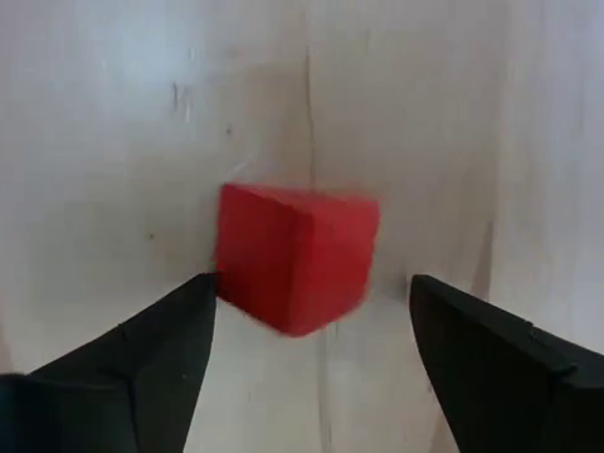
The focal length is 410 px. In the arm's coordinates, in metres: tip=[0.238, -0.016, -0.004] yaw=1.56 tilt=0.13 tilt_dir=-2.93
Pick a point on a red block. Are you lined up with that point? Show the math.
Red block: at (295, 246)
Going straight down, the gripper lands at: (323, 296)
Offset right in the image ~ -0.008 m
Offset up in the image ~ 0.018 m
Image right, in the arm's axes = (cos(yaw), sin(yaw)) = (cos(1.56), sin(1.56)) = (0.011, 1.000)
Image up, in the arm's axes = (-sin(yaw), cos(yaw)) = (-1.000, 0.011)
Move = offset right * image right + offset up * image up = -0.008 * (0.011, 1.000) + 0.018 * (-1.000, 0.011) = (-0.018, -0.008) m
Goal = tip + move = (0.238, -0.016) + (-0.018, -0.008) = (0.220, -0.024) m
Length of the move = sqrt((-0.018)**2 + (-0.008)**2) = 0.01970 m
Lined up (within 0.02 m)? 0.01970 < 0.02, so yes
